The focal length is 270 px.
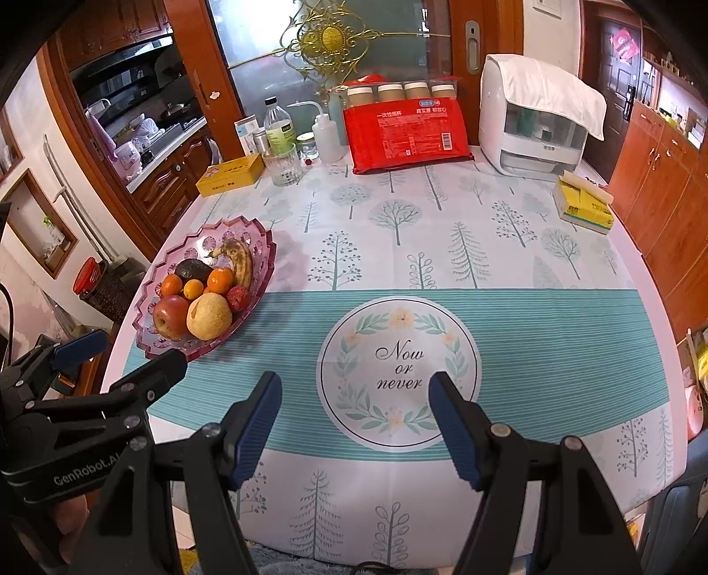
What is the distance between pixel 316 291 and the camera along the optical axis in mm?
399

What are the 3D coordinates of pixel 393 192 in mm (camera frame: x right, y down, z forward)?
(77, -227, 513)

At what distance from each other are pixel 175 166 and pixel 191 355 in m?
1.596

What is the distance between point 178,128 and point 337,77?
55.73 inches

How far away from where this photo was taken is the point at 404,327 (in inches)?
13.71

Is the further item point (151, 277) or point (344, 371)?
point (151, 277)

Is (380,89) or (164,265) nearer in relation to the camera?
(164,265)

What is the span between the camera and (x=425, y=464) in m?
0.252

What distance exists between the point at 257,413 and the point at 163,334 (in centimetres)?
34.5

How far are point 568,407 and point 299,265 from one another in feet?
1.490

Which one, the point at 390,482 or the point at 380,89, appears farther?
the point at 380,89

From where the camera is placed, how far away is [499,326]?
1.078 feet

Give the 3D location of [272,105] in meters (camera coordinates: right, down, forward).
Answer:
(-0.206, -0.498, 0.519)

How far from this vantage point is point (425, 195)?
0.495m

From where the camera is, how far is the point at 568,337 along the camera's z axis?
0.979 ft

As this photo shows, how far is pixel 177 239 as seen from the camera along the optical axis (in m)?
0.554

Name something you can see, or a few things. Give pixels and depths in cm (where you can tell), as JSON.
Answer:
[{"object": "dark avocado", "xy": [194, 269], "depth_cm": 38.9}, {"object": "yellow pear", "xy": [209, 315], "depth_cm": 31.8}, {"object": "spotted banana", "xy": [241, 260], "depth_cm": 38.6}, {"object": "pink glass fruit bowl", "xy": [260, 248]}, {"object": "red apple", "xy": [170, 315], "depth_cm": 32.5}]

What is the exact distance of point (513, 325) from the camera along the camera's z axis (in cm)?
32.5
